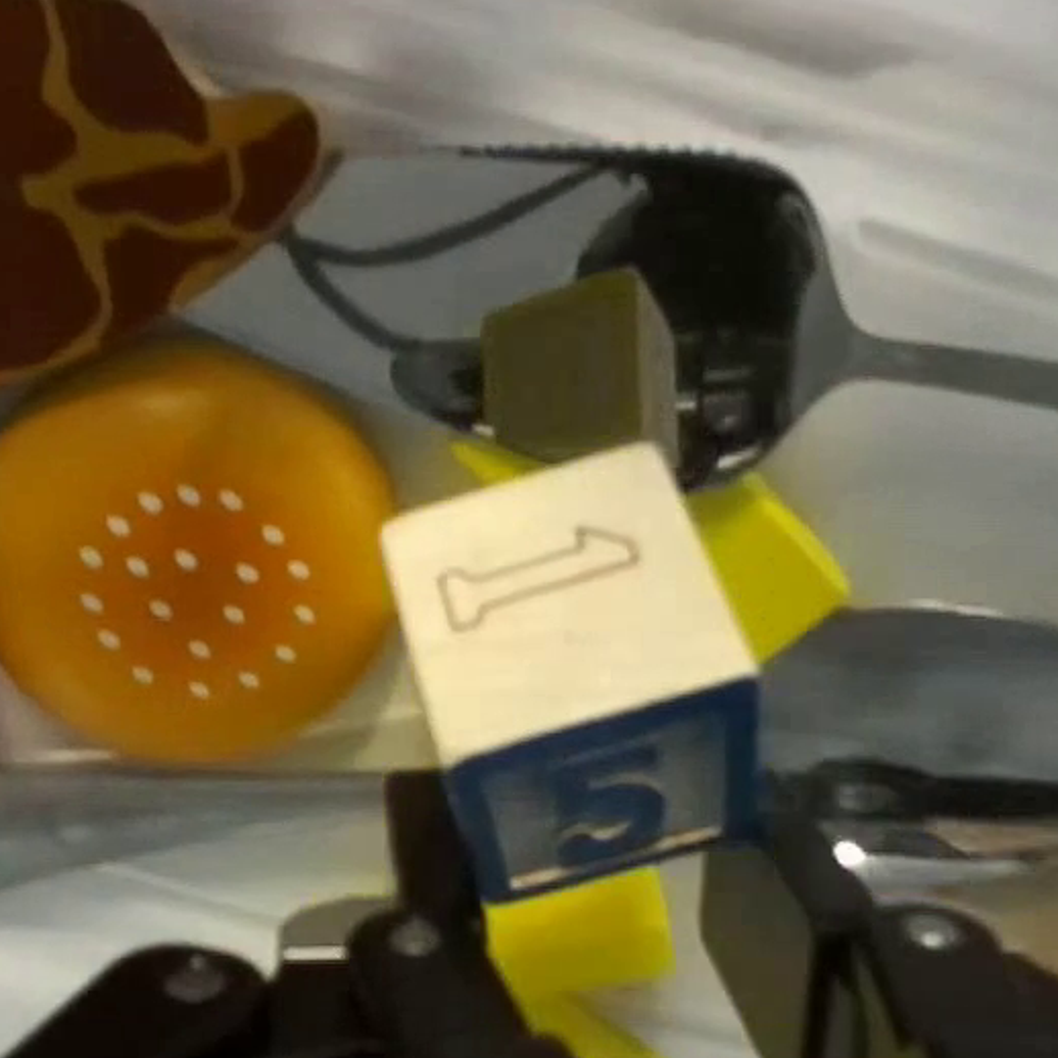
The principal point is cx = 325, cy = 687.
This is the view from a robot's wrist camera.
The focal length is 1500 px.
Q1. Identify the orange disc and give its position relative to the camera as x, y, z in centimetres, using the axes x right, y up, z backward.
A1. (-2.3, 2.7, -23.1)

